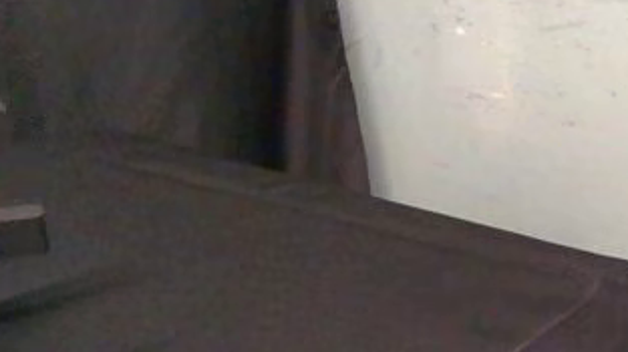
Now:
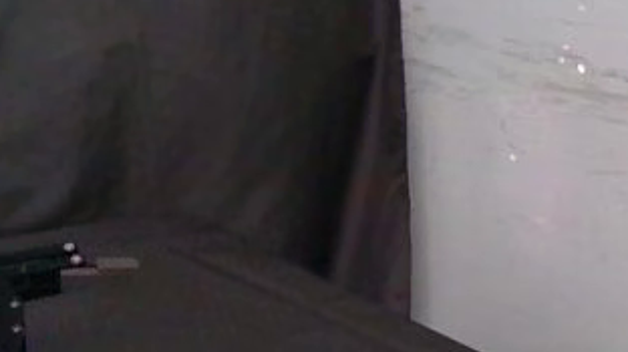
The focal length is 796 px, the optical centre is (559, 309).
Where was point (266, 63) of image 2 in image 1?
out of view
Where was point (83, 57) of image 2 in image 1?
out of view
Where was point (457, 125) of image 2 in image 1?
[396, 6]
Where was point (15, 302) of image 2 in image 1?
out of view
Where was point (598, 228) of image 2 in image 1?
[559, 91]
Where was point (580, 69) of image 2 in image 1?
out of view
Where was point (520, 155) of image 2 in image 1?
[466, 26]
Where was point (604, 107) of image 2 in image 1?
out of view
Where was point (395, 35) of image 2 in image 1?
out of view
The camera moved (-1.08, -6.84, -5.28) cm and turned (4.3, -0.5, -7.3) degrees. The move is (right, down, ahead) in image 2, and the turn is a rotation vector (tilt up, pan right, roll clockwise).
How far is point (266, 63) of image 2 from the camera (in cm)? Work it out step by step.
In image 1: out of view, so can't triangulate
Estimated depth ≈ 83.2 cm
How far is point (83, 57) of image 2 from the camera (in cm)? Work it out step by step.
In image 1: out of view, so can't triangulate
Estimated depth ≈ 71.8 cm
